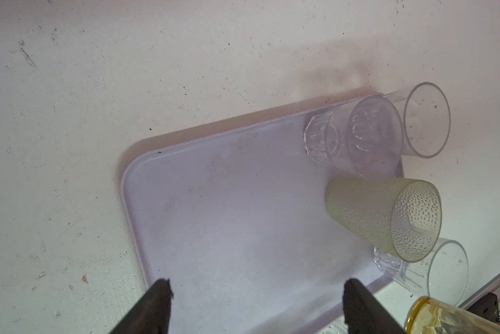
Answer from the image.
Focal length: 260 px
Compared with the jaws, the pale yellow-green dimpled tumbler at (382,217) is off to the right.
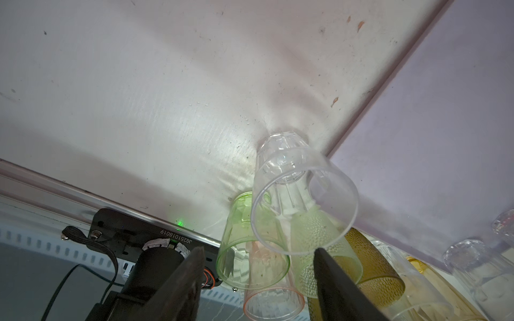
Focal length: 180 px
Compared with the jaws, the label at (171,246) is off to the left.
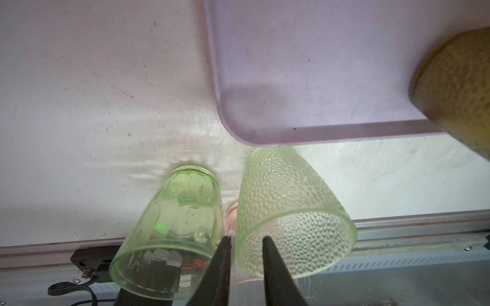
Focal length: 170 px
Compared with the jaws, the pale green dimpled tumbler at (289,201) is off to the right.
